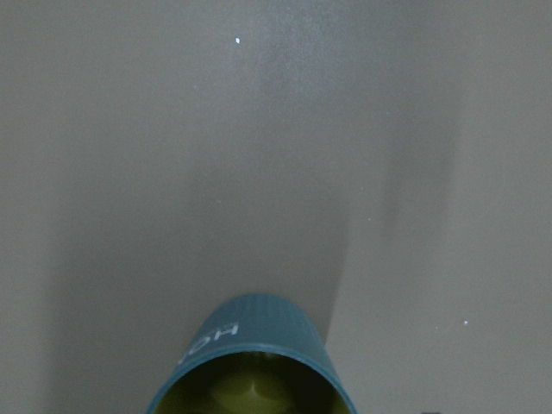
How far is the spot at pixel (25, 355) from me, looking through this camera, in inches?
About 9.3 inches from the camera.
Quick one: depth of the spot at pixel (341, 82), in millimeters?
Its depth is about 242 millimeters.
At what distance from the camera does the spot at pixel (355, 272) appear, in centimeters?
The depth is 24.3 centimeters.
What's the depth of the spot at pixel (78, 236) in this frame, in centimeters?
Depth: 23.7 centimeters.
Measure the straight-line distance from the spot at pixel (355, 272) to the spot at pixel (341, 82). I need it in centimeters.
roughly 11.6 centimeters
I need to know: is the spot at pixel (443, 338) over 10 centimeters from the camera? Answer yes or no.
Yes.
